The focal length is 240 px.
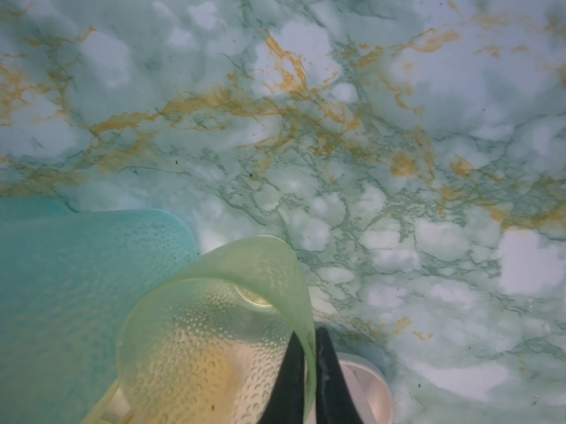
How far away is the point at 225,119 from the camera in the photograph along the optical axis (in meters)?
0.151

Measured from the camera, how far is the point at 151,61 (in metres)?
0.151

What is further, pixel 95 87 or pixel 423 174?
pixel 95 87

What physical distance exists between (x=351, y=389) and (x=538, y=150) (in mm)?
181

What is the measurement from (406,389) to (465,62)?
0.678 ft

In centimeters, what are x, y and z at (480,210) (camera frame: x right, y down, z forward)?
(12.4, -0.1, 13.7)

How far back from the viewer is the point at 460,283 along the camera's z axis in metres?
0.148

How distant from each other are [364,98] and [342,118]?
0.054ft

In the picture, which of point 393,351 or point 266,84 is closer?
point 266,84

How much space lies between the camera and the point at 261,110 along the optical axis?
0.147m

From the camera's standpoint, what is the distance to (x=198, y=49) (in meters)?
0.146

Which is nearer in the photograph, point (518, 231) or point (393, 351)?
point (518, 231)

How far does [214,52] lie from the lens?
144mm

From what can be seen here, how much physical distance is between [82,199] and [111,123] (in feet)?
0.177

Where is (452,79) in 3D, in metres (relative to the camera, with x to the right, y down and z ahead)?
(0.098, -0.072, 0.127)

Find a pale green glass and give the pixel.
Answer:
(206,331)

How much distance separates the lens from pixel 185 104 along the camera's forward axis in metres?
0.153

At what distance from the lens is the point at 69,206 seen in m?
0.179

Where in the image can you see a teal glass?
[58, 293]
